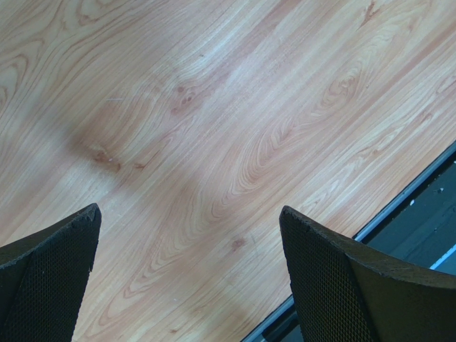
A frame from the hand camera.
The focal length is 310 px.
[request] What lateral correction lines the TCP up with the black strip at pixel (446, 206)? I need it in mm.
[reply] right by 335
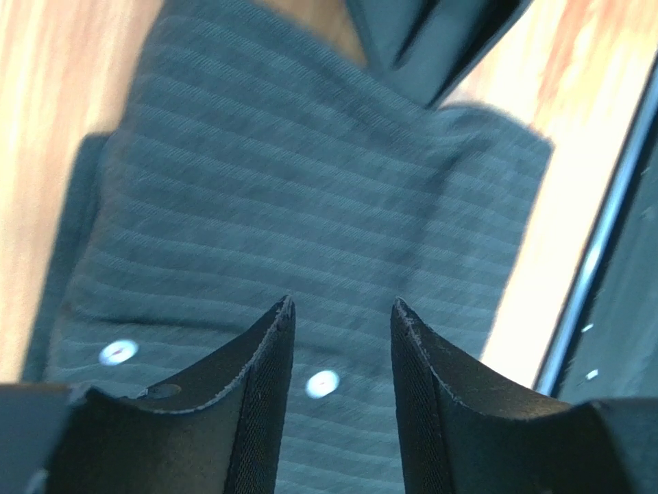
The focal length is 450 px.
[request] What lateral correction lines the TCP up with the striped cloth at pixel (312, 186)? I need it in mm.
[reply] left by 15
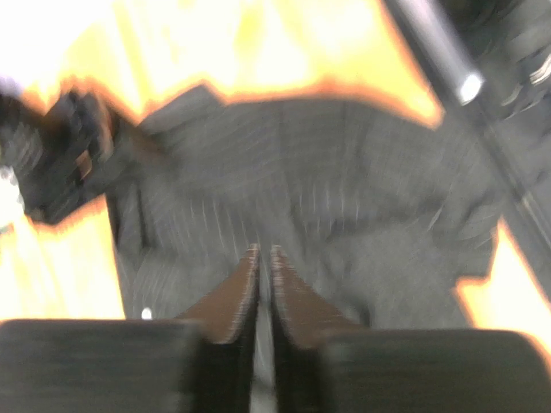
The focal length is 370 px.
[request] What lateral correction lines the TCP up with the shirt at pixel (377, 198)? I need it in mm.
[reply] right by 93
